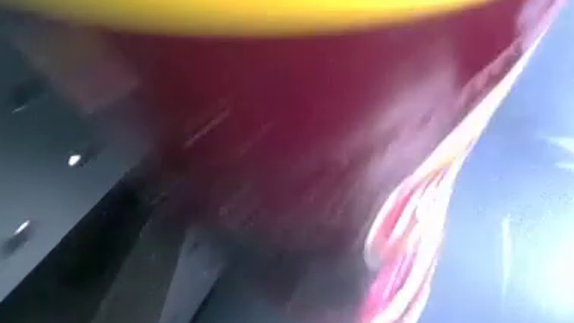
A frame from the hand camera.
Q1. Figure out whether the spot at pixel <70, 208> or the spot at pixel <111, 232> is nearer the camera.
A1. The closer one is the spot at pixel <111, 232>.

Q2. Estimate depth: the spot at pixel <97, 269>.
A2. I'd say 8 cm.

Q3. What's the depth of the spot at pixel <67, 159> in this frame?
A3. Roughly 12 cm.

